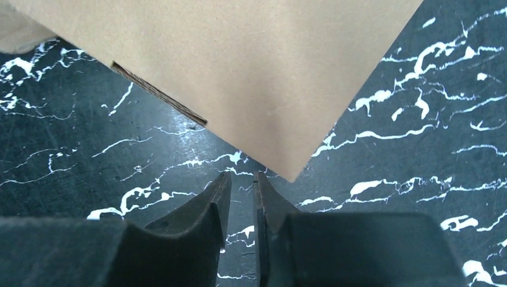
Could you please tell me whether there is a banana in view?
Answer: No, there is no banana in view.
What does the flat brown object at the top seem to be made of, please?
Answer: Cardboard
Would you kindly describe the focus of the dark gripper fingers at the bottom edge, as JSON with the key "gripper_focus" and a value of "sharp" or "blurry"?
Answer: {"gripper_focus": "blurry"}
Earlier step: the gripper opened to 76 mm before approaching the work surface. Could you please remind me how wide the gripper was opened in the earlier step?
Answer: 76 mm
